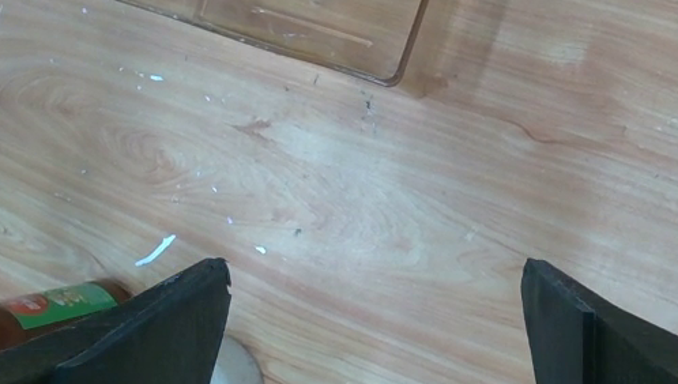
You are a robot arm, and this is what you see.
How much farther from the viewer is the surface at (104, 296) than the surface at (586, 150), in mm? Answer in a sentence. The distance from the camera to the surface at (104, 296) minus the distance to the surface at (586, 150) comes out to 73 mm.
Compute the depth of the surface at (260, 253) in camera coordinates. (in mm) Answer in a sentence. The camera depth at the surface at (260, 253) is 349 mm.
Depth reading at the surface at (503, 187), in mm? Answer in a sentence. The camera sees the surface at (503, 187) at a depth of 301 mm.
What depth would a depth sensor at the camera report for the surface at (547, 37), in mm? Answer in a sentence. From the lens, the surface at (547, 37) is about 293 mm away.
